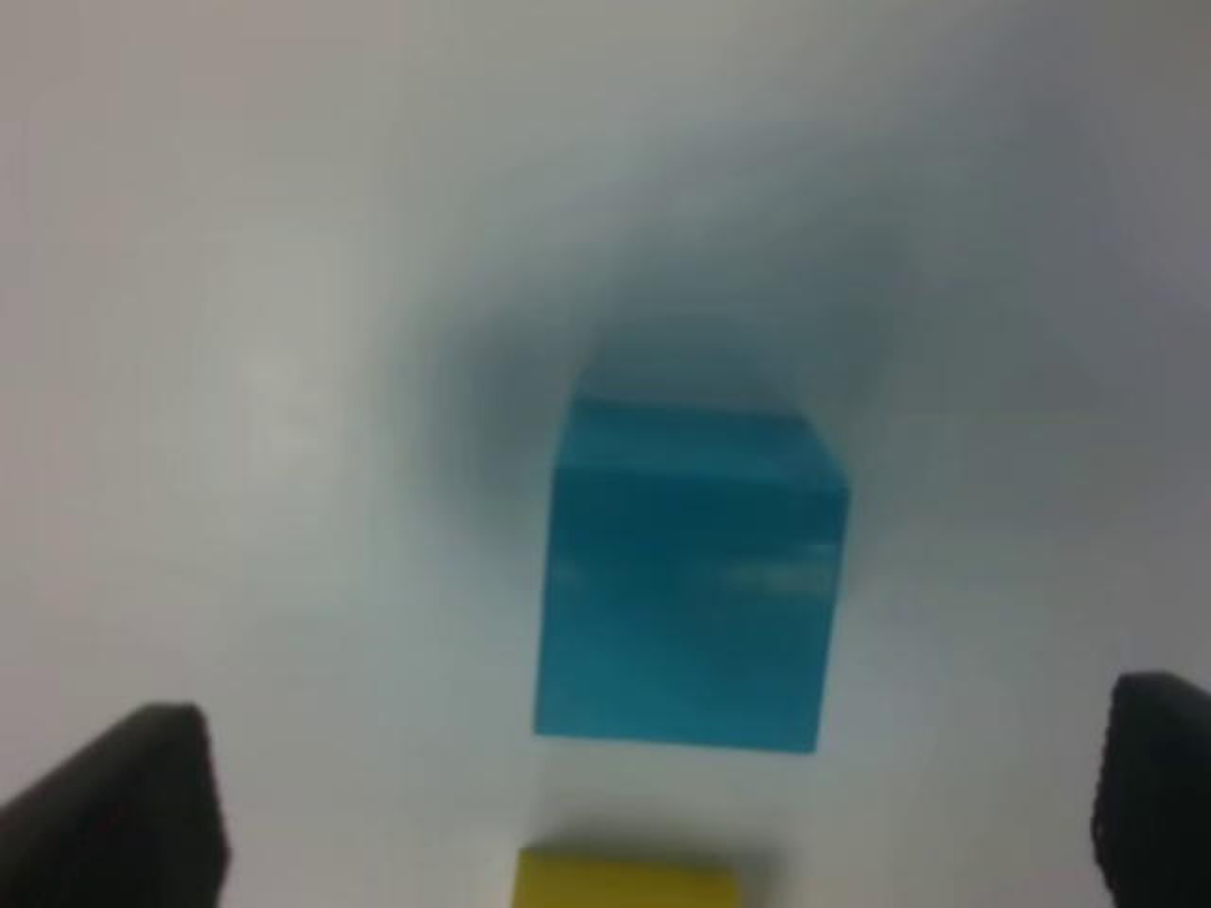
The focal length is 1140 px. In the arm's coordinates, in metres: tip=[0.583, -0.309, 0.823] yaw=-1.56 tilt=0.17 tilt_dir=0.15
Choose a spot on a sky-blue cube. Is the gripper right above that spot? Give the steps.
Sky-blue cube: at (693, 576)
Where the gripper would land: (641, 627)
Error right in the picture ≈ 0.007 m
Error up in the picture ≈ 0.007 m
Picture right, in the arm's axes = (cos(yaw), sin(yaw)) = (cos(-1.56), sin(-1.56)) = (0.011, -1.000)
Picture up, in the arm's axes = (-sin(yaw), cos(yaw)) = (1.000, 0.011)
Move = error right * picture right + error up * picture up = 0.007 * (0.011, -1.000) + 0.007 * (1.000, 0.011) = (0.007, -0.007) m
Target = tip + move = (0.583, -0.309) + (0.007, -0.007) = (0.590, -0.316) m
Length of the move = sqrt(0.007^2 + (-0.007)^2) = 0.010 m
Lined up (within 0.02 m)? 0.010 < 0.02, so yes
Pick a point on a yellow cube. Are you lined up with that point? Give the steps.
Yellow cube: at (629, 882)
Where the gripper would land: (641, 627)
Error right in the picture ≈ -0.002 m
Error up in the picture ≈ -0.063 m
Picture right, in the arm's axes = (cos(yaw), sin(yaw)) = (cos(-1.56), sin(-1.56)) = (0.011, -1.000)
Picture up, in the arm's axes = (-sin(yaw), cos(yaw)) = (1.000, 0.011)
Move = error right * picture right + error up * picture up = -0.002 * (0.011, -1.000) + (-0.063) * (1.000, 0.011) = (-0.063, 0.001) m
Target = tip + move = (0.583, -0.309) + (-0.063, 0.001) = (0.520, -0.308) m
Length of the move = sqrt((-0.063)^2 + 0.001^2) = 0.063 m
Lined up (within 0.02 m)? 0.063 >= 0.02, so no
